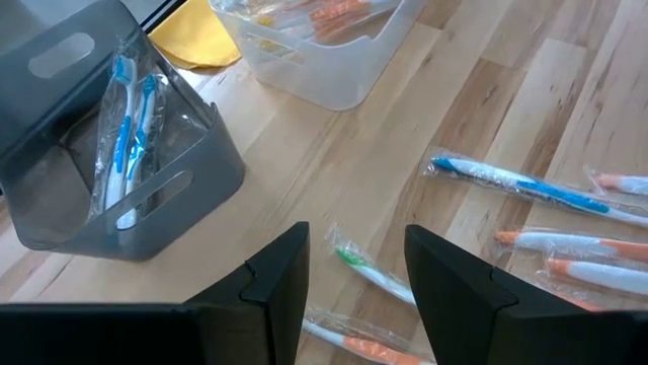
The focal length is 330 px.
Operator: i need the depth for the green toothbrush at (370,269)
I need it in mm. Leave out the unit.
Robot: 232
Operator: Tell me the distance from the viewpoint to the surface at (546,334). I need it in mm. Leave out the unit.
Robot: 46
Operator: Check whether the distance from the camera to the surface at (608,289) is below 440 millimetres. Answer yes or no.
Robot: Yes.
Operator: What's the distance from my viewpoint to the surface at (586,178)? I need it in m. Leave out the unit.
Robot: 0.242
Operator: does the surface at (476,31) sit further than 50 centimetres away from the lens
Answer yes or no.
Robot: No.
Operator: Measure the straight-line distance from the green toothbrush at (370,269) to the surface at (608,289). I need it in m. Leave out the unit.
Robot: 0.153
